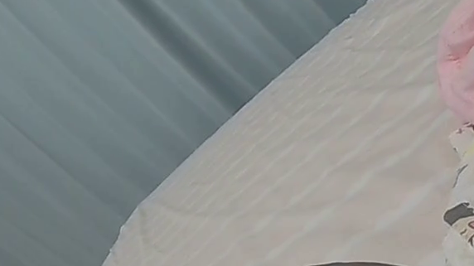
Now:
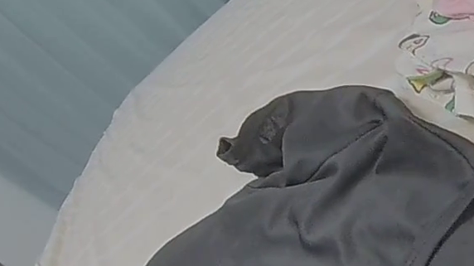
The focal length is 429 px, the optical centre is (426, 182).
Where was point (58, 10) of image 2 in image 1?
[63, 118]
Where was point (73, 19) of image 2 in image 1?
[79, 128]
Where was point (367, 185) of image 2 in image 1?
out of view
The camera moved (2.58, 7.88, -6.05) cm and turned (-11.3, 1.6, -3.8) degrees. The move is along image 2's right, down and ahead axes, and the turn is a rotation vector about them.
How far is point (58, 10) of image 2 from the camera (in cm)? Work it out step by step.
Match in image 1: (63, 118)
Lens distortion: too large to triangulate
Estimated depth: about 129.9 cm
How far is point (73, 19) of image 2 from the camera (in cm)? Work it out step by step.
Match in image 1: (79, 128)
Lens distortion: too large to triangulate
Estimated depth: about 134.4 cm
